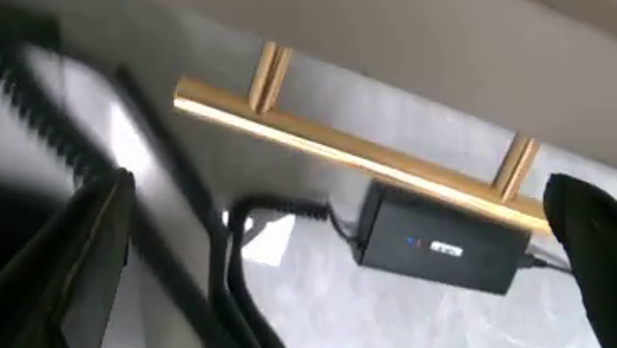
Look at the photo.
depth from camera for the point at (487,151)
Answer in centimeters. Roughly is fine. 64 centimetres
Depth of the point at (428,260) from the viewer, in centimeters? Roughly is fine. 65 centimetres
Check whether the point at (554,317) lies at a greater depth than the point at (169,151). Yep
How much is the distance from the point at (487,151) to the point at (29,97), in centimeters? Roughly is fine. 49 centimetres
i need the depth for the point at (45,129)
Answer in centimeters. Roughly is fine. 33 centimetres
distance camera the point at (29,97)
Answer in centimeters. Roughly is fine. 33 centimetres
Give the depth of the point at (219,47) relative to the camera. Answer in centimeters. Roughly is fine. 57 centimetres
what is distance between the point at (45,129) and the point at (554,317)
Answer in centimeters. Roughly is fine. 64 centimetres
